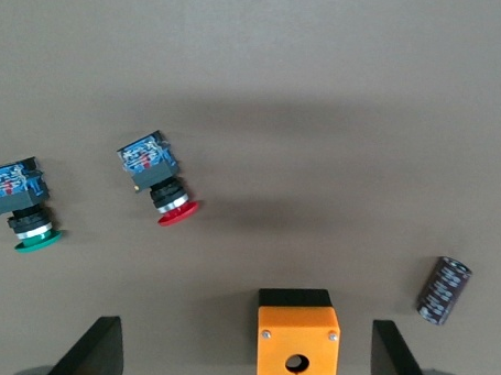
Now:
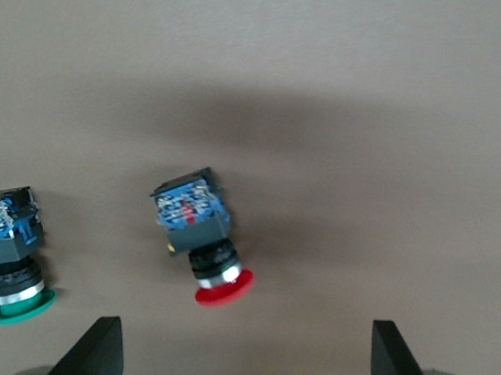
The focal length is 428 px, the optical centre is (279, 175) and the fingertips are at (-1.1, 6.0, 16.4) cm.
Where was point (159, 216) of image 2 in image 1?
[124, 165]
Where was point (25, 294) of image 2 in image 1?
[39, 230]
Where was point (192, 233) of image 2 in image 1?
[148, 175]
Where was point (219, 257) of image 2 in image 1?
[170, 190]
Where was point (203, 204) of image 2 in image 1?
[153, 153]
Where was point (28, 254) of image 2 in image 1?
[38, 202]
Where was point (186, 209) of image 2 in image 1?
[142, 158]
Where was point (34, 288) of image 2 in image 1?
[45, 227]
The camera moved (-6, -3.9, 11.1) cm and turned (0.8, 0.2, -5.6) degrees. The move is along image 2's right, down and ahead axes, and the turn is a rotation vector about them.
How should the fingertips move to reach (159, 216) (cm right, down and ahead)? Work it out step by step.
In image 1: (124, 165)
Lens distortion: small
Without the rotation = (124, 165) rotated by (-0.8, -0.2, 5.6) degrees = (124, 156)
Parallax in y = 156 - 216 = -60 px
Pixels from centre = 156 - 175 = -19 px
Depth = (focal length * move down - pixels from centre * move ahead) / parallax = (428 * (-3.9) - (-19) * 11.1) / (-60) = (-1669.2 - (-210.9)) / (-60) = -1458.3 / (-60) = 24.3 cm
Right of the camera = (x - centre x) * depth / focal length = (159 - 279) * 24.3 / 428 = -6.8 cm
Down from the camera = (y - centre y) * depth / focal length = (216 - 175) * 24.3 / 428 = 2.3 cm
From the fingertips = (right, down, depth) - fingertips = (-6.8, 2.3, 24.3) - (-1.1, 6.0, 16.4) = (-5.7, -3.7, 7.9) cm
Would the fingertips close on that exact spot? no
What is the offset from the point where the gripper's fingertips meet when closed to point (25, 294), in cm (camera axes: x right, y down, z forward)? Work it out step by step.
In image 1: (39, 230)
Lens distortion: small
Without the rotation = (39, 230) rotated by (-0.8, -0.2, 5.6) degrees = (32, 212)
Parallax in y = 212 - 294 = -82 px
Pixels from centre = 212 - 175 = 37 px
Depth = (focal length * move down - pixels from centre * move ahead) / parallax = (428 * (-3.9) - 37 * 11.1) / (-82) = (-1669.2 - 410.7) / (-82) = -2079.9 / (-82) = 25.4 cm
Right of the camera ~ -15.2 cm
Down from the camera ~ 7.2 cm
From the fingertips = (right, down, depth) - fingertips = (-15.2, 7.2, 25.4) - (-1.1, 6.0, 16.4) = (-14.1, 1.2, 9.0) cm
Would the fingertips close on that exact spot? no
